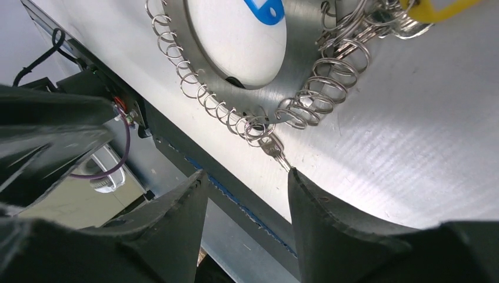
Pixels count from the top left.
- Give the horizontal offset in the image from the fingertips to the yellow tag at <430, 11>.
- 6.5 cm to the right, roughly.
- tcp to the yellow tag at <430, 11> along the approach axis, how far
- The yellow tag at <430, 11>: 0.7 cm.
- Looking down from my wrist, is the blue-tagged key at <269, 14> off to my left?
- No.
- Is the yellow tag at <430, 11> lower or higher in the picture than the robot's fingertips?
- The yellow tag at <430, 11> is higher in the picture.
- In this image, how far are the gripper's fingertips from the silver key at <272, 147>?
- It measures 5.7 cm.
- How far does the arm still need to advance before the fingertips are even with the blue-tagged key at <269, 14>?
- The blue-tagged key at <269, 14> is 5.3 cm ahead.
